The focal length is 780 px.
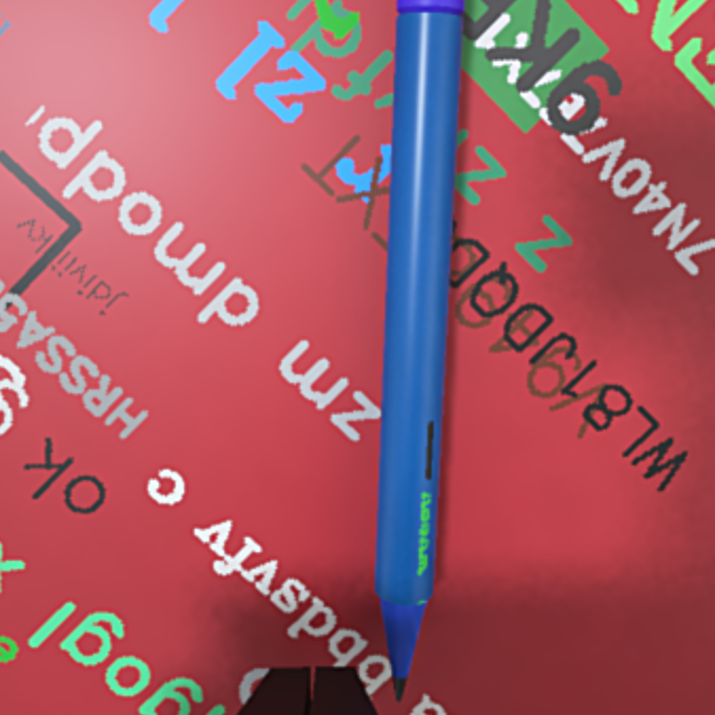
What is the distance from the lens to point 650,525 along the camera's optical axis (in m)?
0.143

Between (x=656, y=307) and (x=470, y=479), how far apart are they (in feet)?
0.143

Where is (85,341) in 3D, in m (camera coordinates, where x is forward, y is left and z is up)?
(0.133, 0.046, 0.003)

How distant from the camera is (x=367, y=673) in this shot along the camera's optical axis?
151 mm

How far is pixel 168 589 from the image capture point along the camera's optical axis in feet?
0.478

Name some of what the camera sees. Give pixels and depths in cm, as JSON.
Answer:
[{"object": "pen", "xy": [417, 276], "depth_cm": 12.0}]

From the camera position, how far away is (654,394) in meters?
0.137

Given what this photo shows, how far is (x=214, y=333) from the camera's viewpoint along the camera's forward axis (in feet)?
0.436

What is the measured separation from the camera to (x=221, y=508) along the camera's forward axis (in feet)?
0.465

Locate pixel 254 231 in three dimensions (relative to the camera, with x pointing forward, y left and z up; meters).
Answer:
(0.128, 0.017, 0.021)

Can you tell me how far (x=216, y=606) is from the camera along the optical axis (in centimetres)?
14.7

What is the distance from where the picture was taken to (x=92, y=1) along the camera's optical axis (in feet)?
0.387
